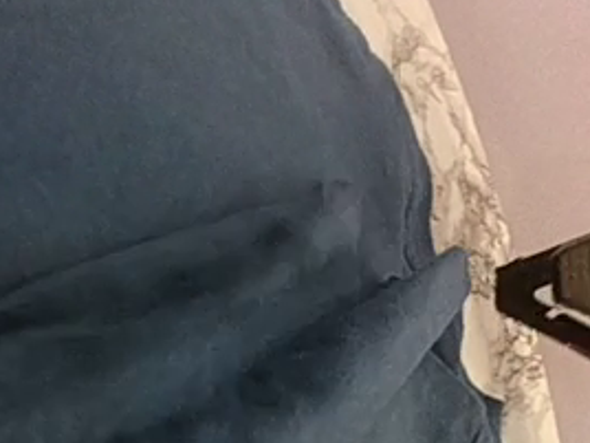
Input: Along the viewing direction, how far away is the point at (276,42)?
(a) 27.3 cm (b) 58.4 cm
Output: a
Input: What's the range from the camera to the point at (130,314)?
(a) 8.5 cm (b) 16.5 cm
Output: b
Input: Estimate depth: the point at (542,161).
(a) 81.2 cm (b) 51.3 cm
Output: b
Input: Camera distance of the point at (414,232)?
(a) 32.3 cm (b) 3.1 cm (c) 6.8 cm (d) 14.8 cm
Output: a
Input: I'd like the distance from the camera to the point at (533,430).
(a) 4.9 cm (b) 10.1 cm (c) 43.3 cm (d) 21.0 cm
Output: c
